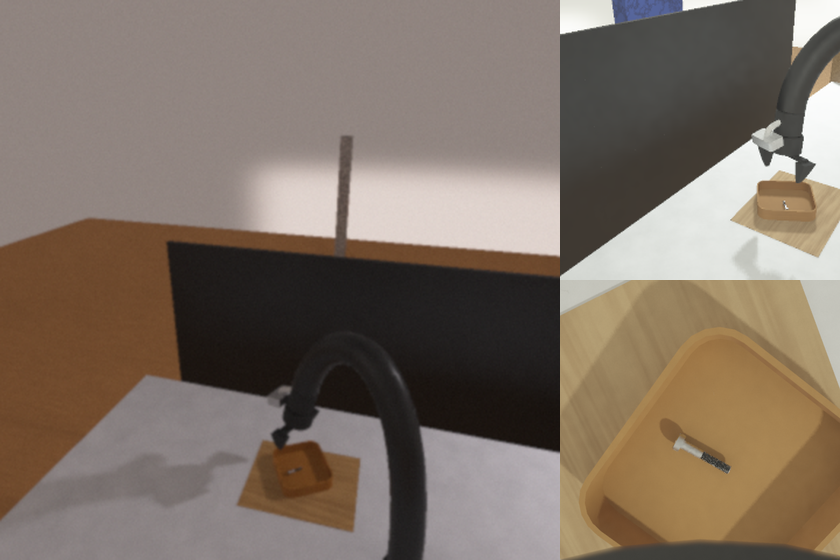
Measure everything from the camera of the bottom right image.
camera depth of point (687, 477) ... 204 millimeters.
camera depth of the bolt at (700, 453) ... 191 millimeters.
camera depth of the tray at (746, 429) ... 195 millimeters.
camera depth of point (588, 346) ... 197 millimeters.
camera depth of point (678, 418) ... 197 millimeters.
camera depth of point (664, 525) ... 211 millimeters.
